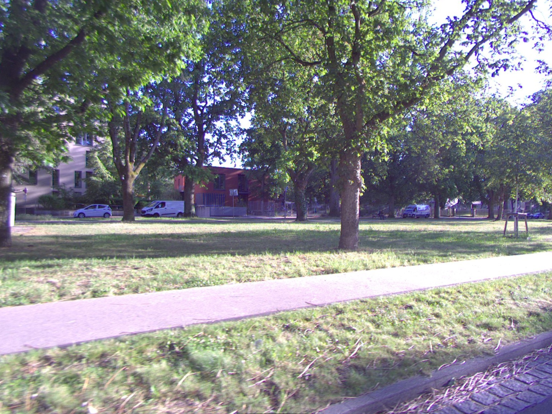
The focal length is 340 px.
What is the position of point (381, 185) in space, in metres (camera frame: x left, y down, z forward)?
(-14.05, -2.80, 45.24)

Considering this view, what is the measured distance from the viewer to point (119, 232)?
1316 centimetres

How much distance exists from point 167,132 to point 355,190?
69.4ft

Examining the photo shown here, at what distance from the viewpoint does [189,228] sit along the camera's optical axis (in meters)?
16.1

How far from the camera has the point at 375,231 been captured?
17179 mm

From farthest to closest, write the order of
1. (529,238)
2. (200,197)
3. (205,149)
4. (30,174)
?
(200,197)
(30,174)
(205,149)
(529,238)

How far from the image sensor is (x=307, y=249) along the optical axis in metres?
9.51

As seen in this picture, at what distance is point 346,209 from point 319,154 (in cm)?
195

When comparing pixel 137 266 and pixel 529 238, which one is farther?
pixel 529 238

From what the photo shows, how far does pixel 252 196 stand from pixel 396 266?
177 ft

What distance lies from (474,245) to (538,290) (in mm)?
5949

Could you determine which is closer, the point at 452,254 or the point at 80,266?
the point at 80,266

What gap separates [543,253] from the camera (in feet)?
35.5

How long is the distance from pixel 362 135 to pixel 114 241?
7.70 m

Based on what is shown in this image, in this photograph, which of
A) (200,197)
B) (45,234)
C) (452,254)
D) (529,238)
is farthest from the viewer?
(200,197)

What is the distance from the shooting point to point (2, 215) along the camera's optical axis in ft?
26.8

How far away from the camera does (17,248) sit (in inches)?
310

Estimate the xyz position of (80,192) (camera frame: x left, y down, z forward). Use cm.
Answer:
(2770, -195, 4830)

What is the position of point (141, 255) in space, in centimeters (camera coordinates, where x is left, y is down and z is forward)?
(319, 110, 808)

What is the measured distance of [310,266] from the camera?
24.0ft

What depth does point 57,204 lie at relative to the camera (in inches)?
1561

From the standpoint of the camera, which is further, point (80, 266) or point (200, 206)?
point (200, 206)

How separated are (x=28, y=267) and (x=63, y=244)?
3.24m
